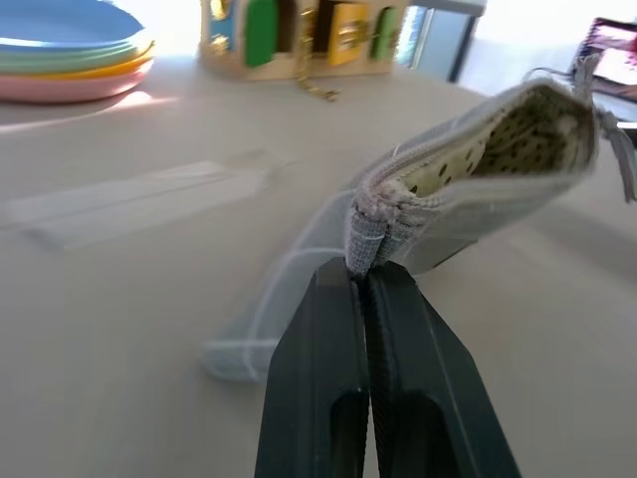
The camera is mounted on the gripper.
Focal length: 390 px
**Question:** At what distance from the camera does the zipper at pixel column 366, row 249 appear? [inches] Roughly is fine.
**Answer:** 3 in

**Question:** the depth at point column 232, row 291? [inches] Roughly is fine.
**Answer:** 7 in

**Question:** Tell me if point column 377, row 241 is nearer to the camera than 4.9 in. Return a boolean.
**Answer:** True

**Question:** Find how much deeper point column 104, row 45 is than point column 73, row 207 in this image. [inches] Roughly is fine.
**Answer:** 4 in

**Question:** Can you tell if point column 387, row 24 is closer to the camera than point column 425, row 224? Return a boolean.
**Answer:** False

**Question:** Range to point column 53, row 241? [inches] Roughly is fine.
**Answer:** 8 in

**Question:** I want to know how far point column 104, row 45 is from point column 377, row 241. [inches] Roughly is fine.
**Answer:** 14 in

